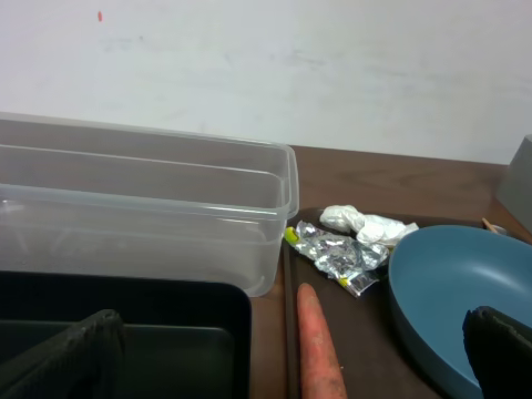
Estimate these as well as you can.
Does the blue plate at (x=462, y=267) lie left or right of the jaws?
Confirmed: right.
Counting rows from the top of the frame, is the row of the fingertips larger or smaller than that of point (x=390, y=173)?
The row number is larger for the fingertips.
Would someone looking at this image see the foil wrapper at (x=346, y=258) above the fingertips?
Yes.
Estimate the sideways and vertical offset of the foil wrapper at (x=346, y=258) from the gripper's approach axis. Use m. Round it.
Move the gripper 0.05 m right and 0.13 m down.
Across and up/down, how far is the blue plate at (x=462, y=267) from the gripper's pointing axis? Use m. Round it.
The alignment correction needed for the blue plate at (x=462, y=267) in the gripper's own frame is 0.17 m right and 0.15 m down.
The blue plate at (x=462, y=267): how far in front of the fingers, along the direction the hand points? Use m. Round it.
Roughly 0.23 m.
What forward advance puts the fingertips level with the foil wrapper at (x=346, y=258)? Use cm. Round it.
Around 22 cm forward.
